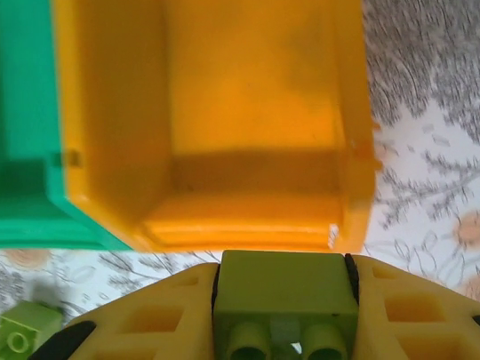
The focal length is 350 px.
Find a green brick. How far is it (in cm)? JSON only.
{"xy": [279, 300], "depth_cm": 7.3}
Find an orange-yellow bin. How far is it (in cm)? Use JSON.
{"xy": [216, 117], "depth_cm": 20.6}
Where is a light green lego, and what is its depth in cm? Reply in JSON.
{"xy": [27, 324], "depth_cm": 22.0}
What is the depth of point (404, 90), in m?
0.192
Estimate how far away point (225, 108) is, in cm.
20.5
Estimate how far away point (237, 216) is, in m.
0.166
